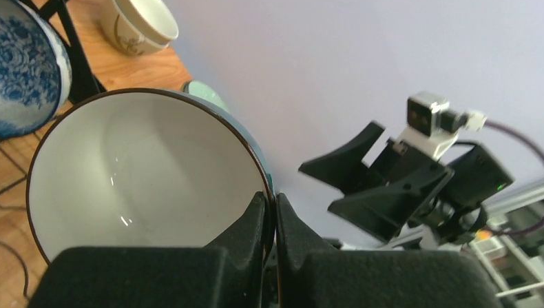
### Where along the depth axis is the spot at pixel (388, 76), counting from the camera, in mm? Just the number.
695

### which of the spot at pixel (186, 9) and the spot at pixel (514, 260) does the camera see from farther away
spot at pixel (514, 260)

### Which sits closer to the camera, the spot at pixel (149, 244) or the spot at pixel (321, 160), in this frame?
spot at pixel (149, 244)

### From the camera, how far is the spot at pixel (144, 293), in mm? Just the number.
31

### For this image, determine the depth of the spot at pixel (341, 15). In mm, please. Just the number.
665

